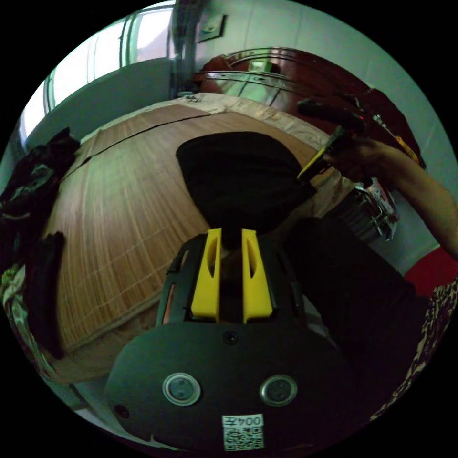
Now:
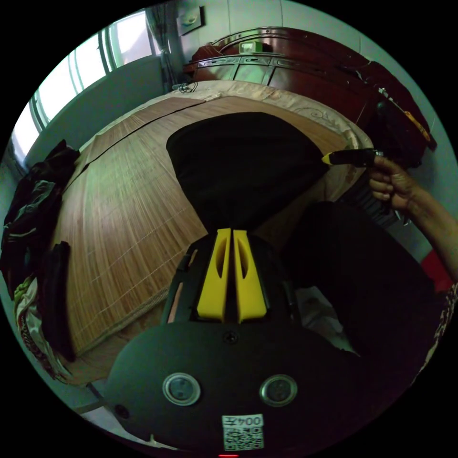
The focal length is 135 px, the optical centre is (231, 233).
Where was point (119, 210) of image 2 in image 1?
[123, 207]
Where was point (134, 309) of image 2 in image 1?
[136, 304]
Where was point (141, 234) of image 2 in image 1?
[147, 233]
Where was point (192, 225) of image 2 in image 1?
[198, 229]
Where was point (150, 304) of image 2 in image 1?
[154, 300]
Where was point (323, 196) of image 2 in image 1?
[310, 212]
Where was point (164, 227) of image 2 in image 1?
[171, 228]
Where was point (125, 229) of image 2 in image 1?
[130, 226]
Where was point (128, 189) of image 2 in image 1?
[134, 188]
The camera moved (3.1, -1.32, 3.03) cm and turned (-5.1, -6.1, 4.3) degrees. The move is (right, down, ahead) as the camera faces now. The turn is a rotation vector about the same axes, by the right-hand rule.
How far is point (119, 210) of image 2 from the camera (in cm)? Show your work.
Match in image 1: (123, 207)
Lens distortion: too large to triangulate
Depth by eye ≈ 25.4 cm
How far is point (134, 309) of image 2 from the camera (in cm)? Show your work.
Match in image 1: (136, 304)
Lens distortion: too large to triangulate
Depth by eye ≈ 16.6 cm
